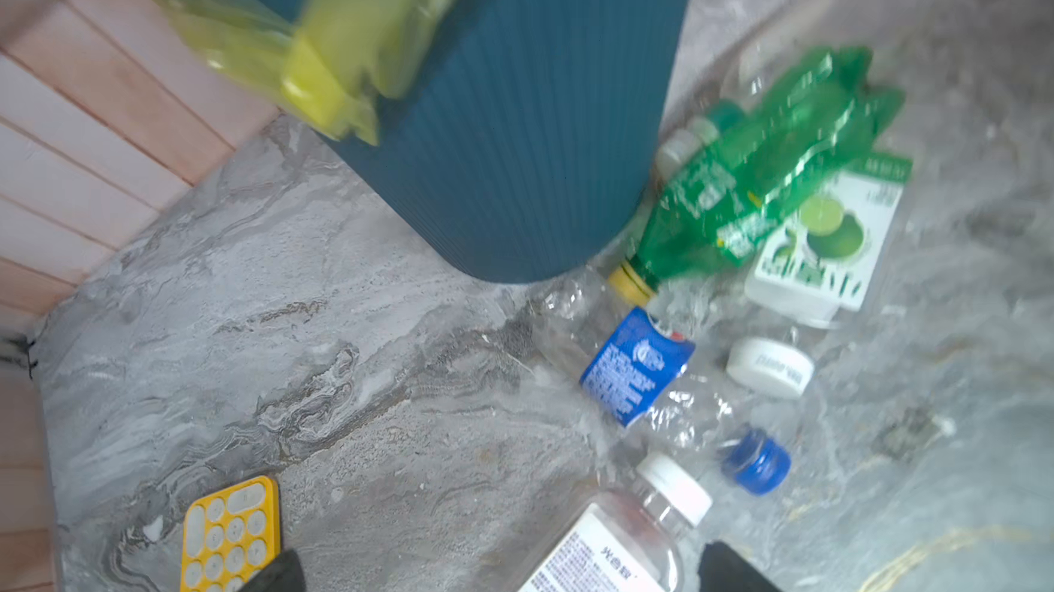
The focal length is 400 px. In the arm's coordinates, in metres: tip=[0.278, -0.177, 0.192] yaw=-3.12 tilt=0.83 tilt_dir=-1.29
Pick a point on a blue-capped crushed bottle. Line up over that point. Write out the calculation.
Blue-capped crushed bottle: pixel (634, 364)
Spot straight below the gripper: (567, 521)
Offset right in the image: about 0.044 m
Offset up in the image: about 0.079 m
Image right, in the arm's axes = (cos(yaw), sin(yaw)) = (cos(-3.12), sin(-3.12)) = (-1.000, -0.022)
Image up, in the arm's axes = (-sin(yaw), cos(yaw)) = (0.022, -1.000)
Move = offset right * image right + offset up * image up = 0.044 * (-1.000, -0.022) + 0.079 * (0.022, -1.000) = (-0.042, -0.080) m
Goal = tip + move = (0.278, -0.177) + (-0.042, -0.080) = (0.236, -0.257) m
Length of the move = sqrt((-0.042)^2 + (-0.080)^2) = 0.090 m
Lined up to begin with (within 0.02 m)? 0.090 >= 0.02, so no
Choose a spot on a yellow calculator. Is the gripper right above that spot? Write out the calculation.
Yellow calculator: pixel (230, 546)
Spot straight below the gripper: (567, 521)
Offset right in the image: about -0.260 m
Offset up in the image: about -0.020 m
Image right, in the arm's axes = (cos(yaw), sin(yaw)) = (cos(-3.12), sin(-3.12)) = (-1.000, -0.022)
Image up, in the arm's axes = (-sin(yaw), cos(yaw)) = (0.022, -1.000)
Move = offset right * image right + offset up * image up = -0.260 * (-1.000, -0.022) + (-0.020) * (0.022, -1.000) = (0.260, 0.026) m
Goal = tip + move = (0.278, -0.177) + (0.260, 0.026) = (0.538, -0.151) m
Length of the move = sqrt(0.260^2 + 0.026^2) = 0.261 m
Lined up (within 0.02 m)? 0.261 >= 0.02, so no
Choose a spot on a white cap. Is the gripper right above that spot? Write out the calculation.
White cap: pixel (658, 468)
Spot straight below the gripper: (567, 521)
Offset right in the image: about 0.051 m
Offset up in the image: about 0.026 m
Image right, in the arm's axes = (cos(yaw), sin(yaw)) = (cos(-3.12), sin(-3.12)) = (-1.000, -0.022)
Image up, in the arm's axes = (-sin(yaw), cos(yaw)) = (0.022, -1.000)
Move = offset right * image right + offset up * image up = 0.051 * (-1.000, -0.022) + 0.026 * (0.022, -1.000) = (-0.050, -0.027) m
Goal = tip + move = (0.278, -0.177) + (-0.050, -0.027) = (0.228, -0.204) m
Length of the move = sqrt((-0.050)^2 + (-0.027)^2) = 0.057 m
Lined up (within 0.02 m)? 0.057 >= 0.02, so no
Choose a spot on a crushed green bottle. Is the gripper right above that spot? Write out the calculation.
Crushed green bottle: pixel (818, 120)
Spot straight below the gripper: (567, 521)
Offset right in the image: about 0.143 m
Offset up in the image: about 0.182 m
Image right, in the arm's axes = (cos(yaw), sin(yaw)) = (cos(-3.12), sin(-3.12)) = (-1.000, -0.022)
Image up, in the arm's axes = (-sin(yaw), cos(yaw)) = (0.022, -1.000)
Move = offset right * image right + offset up * image up = 0.143 * (-1.000, -0.022) + 0.182 * (0.022, -1.000) = (-0.139, -0.185) m
Goal = tip + move = (0.278, -0.177) + (-0.139, -0.185) = (0.139, -0.362) m
Length of the move = sqrt((-0.139)^2 + (-0.185)^2) = 0.231 m
Lined up (within 0.02 m)? 0.231 >= 0.02, so no
